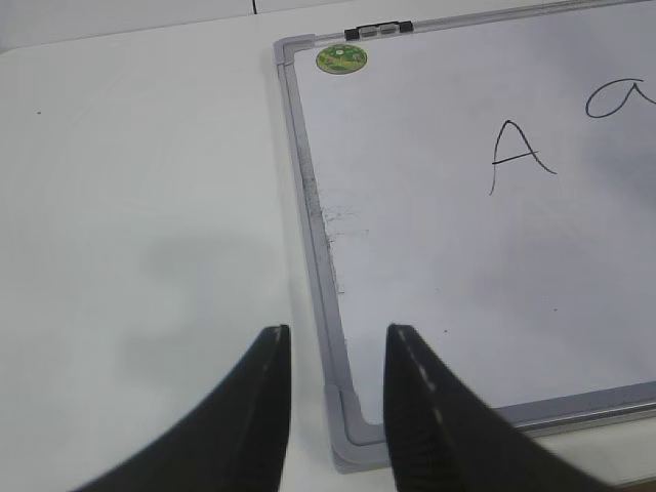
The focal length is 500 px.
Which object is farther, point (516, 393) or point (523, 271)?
point (523, 271)

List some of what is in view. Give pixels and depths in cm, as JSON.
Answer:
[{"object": "white table", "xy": [134, 204], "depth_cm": 41.6}]

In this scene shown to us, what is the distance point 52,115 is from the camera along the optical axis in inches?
19.46

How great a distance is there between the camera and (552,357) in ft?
1.021

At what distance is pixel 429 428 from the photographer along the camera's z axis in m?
0.076

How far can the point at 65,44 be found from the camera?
1.874 ft

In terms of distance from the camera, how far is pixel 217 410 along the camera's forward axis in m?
0.081

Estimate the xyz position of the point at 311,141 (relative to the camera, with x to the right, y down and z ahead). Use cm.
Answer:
(-1.5, -7.7, 44.6)

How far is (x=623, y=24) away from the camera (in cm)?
52.7

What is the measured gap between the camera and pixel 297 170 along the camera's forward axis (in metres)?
0.427

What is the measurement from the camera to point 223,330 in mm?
339

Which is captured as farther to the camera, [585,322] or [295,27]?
[295,27]

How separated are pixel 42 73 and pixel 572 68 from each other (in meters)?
0.539

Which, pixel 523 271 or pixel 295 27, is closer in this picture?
pixel 523 271

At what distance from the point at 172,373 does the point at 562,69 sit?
437 millimetres

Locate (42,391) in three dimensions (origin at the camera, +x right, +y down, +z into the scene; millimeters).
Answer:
(-180, 102, 321)

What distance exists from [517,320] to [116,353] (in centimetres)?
26.2

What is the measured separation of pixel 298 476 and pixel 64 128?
0.386 m
